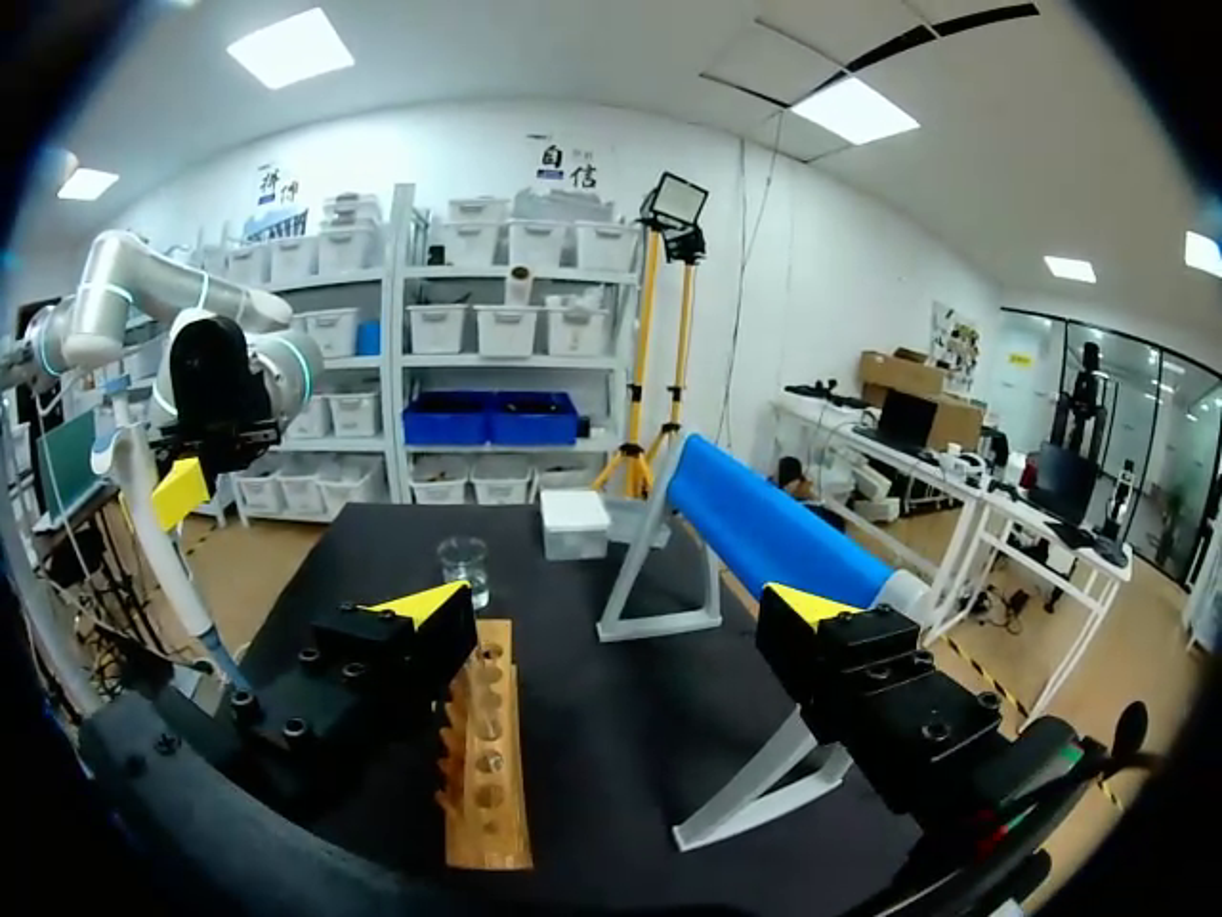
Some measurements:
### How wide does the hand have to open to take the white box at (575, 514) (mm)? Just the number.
104

